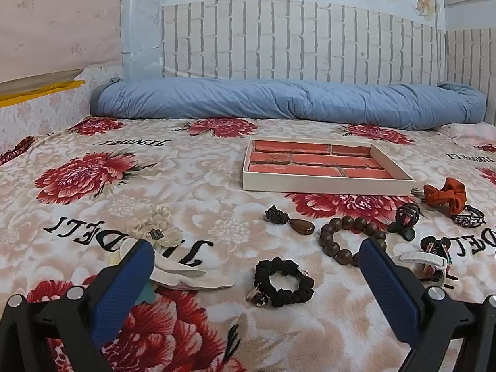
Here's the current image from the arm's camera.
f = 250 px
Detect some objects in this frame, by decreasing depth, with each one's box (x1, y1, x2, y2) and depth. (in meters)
shallow white box: [242, 136, 416, 196], 0.412 m
black cord wooden pendant: [265, 206, 315, 235], 0.347 m
orange scrunchie: [424, 177, 467, 216], 0.343 m
white fabric flower: [129, 205, 182, 248], 0.300 m
brown wooden bead bracelet: [319, 215, 387, 266], 0.268 m
black hair tie: [246, 257, 314, 307], 0.218 m

